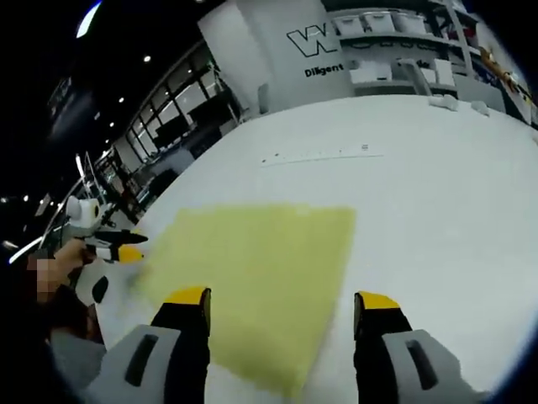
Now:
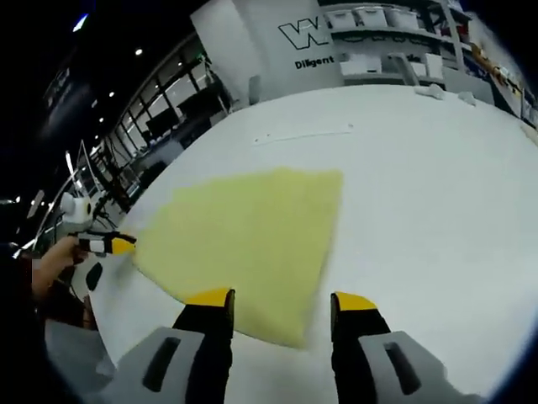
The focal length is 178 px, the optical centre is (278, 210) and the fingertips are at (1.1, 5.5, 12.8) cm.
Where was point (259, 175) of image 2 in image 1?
[265, 206]
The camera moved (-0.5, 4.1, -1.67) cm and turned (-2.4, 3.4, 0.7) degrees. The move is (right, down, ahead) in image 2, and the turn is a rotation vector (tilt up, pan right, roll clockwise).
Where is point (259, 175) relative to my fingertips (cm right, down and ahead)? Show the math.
In image 1: (265, 206)
Lens distortion: small
With the camera's turn undone = (265, 206) rotated by (2.4, -3.4, -0.7) degrees = (254, 199)
Disparity in y = 199 - 175 = 24 px
Pixels from centre = 199 - 210 = -11 px
Depth = (focal length · move down - pixels from centre · move ahead) / disparity = (178 · 4.1 - (-11) · (-1.67)) / 24 = (729.8 - 18.37) / 24 = 711.43 / 24 = 29.6 cm
Right of the camera ≈ -3.3 cm
Down from the camera ≈ -6.0 cm
From the fingertips = (right, down, depth) - fingertips = (-3.3, -6.0, 29.6) - (1.1, 5.5, 12.8) = (-4.4, -11.5, 16.8) cm
Between the fingers? no
